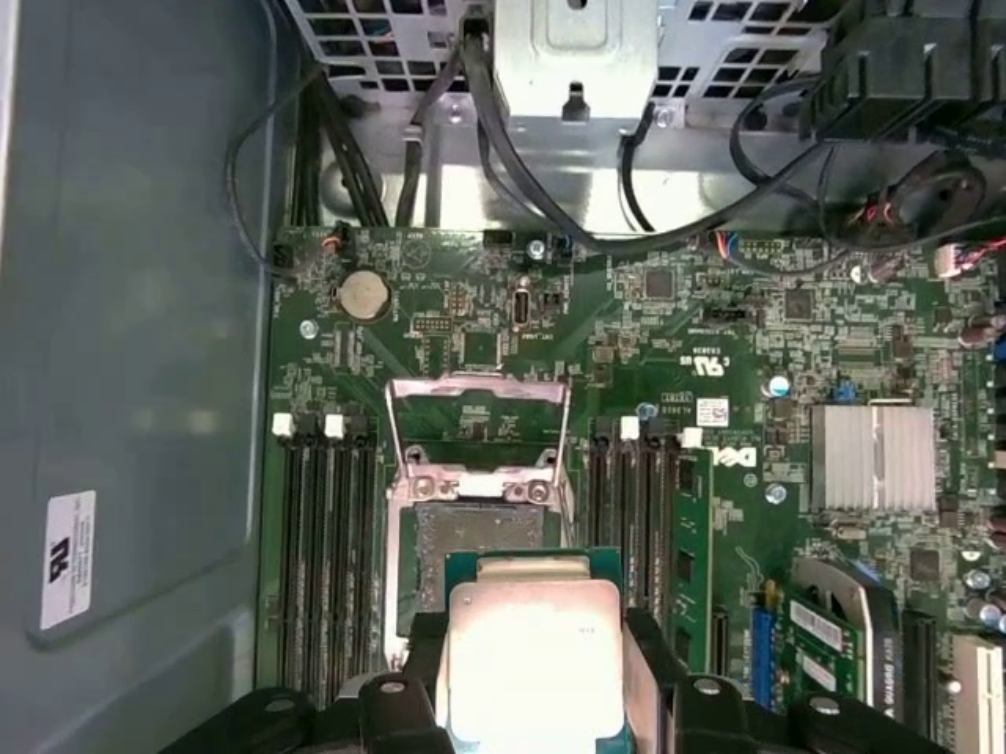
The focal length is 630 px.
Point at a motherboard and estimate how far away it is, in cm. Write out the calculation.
Position in the image: (777, 440)
Opposite edges: (265, 462), (993, 506)
Apparent size = √((993 − 265)² + (506 − 462)²) = 729 px
Actual size ≈ 29.9 cm
Distance = focal length × actual size / apparent size = 630 × 29.9 / 729 = 25.8 cm
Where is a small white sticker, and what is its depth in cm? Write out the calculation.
Position in the image: (68, 564)
Opposite edges: (65, 619), (71, 495)
Apparent size = √((71 − 65)² + (619 − 495)²) = 124 px
Actual size ≈ 2.9 cm
Distance = focal length × actual size / apparent size = 630 × 2.9 / 124 = 14.7 cm
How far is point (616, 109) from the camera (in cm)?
18.2
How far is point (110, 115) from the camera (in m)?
0.155
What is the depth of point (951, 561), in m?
0.251
